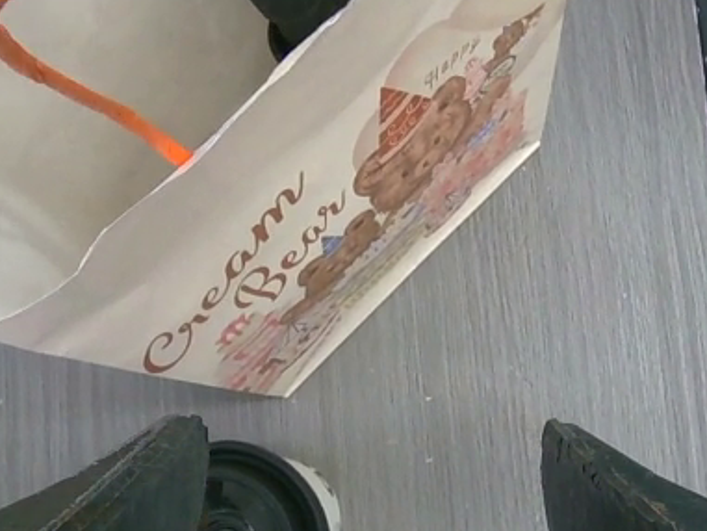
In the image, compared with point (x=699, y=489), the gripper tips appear higher.
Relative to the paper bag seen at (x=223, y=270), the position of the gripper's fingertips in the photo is lower.
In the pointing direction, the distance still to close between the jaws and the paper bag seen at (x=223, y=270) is 0.082 m.
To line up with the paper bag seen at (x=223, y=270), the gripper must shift left.
